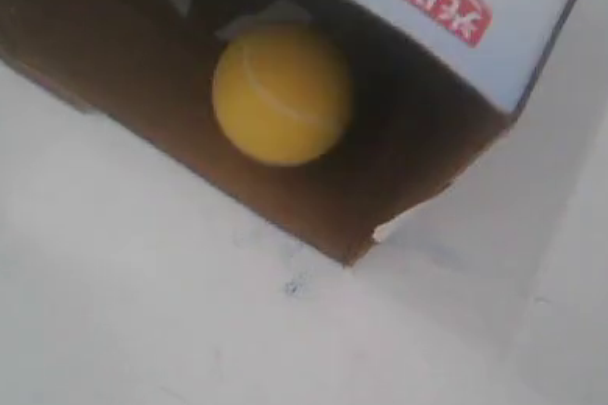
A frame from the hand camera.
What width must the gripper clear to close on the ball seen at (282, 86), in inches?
approximately 2.2 inches

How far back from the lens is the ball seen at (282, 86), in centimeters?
approximately 29.7 centimeters

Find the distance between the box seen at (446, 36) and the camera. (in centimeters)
approximately 21.7 centimeters

